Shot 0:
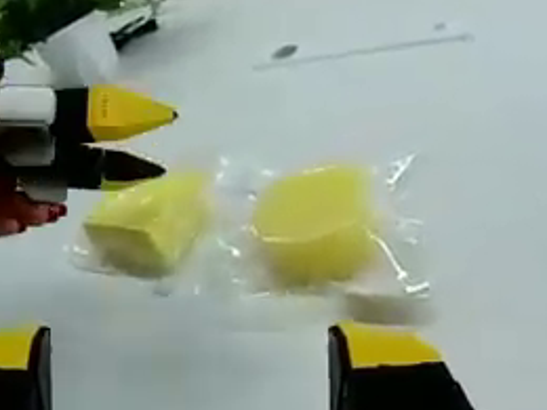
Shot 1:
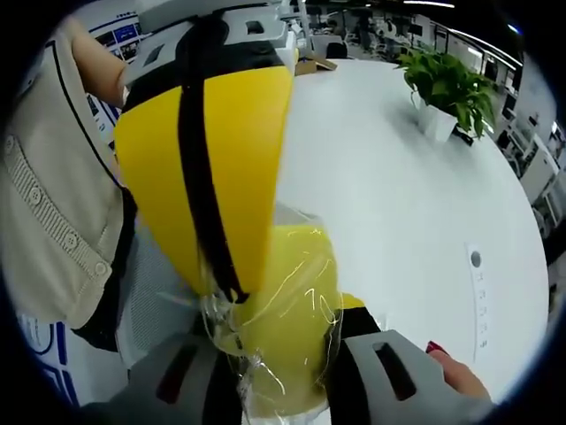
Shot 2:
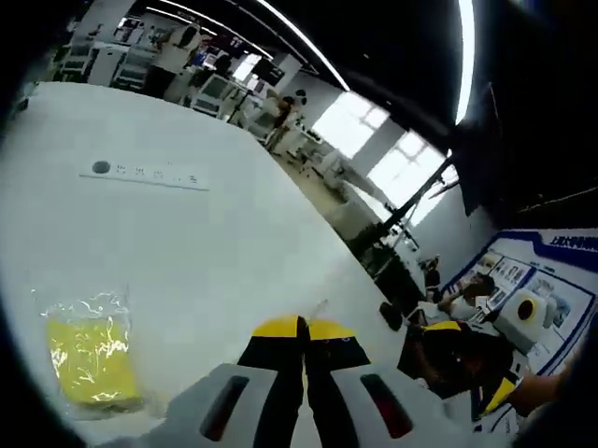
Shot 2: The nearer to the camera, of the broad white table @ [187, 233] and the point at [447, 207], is the broad white table @ [187, 233].
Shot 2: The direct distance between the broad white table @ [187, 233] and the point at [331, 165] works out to 477.8 cm.
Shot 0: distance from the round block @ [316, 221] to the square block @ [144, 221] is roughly 13.2 cm
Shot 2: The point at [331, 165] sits 473.3 cm from the camera.
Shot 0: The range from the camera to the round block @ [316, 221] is 27.0 cm.
